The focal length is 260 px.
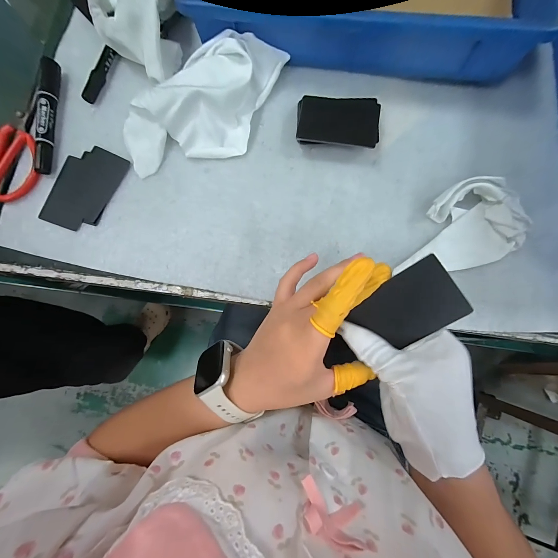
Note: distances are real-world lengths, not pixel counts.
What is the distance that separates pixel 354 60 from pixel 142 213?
297mm

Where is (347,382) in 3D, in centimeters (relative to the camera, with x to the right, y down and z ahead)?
(5.3, 8.1, 20.6)

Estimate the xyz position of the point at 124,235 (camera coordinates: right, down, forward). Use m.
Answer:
(-0.179, -0.050, 0.304)

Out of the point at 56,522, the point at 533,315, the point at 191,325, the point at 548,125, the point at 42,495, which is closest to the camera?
the point at 56,522

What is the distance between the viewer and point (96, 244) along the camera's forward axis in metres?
0.302

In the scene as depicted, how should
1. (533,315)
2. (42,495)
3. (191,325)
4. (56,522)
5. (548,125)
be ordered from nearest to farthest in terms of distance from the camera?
(56,522)
(42,495)
(533,315)
(548,125)
(191,325)

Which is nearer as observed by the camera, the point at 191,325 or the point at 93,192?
the point at 93,192

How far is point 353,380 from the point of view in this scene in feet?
0.679

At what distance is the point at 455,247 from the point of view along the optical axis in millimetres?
285

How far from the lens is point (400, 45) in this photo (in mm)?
286

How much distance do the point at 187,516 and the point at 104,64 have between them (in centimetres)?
46.4

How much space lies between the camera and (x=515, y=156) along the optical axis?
301 mm

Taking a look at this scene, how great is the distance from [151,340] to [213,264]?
85.6cm

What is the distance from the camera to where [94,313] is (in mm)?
991

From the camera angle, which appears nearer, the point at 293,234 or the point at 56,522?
the point at 56,522

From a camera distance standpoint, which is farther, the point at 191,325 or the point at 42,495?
the point at 191,325

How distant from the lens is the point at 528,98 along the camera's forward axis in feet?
1.021

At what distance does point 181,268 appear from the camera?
295mm

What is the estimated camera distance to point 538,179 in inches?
11.66

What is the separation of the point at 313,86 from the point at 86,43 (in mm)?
304

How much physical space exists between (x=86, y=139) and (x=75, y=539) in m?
0.379

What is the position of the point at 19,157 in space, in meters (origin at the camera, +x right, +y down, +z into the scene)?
(-0.312, -0.145, 0.317)

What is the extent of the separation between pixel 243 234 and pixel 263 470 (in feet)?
0.721
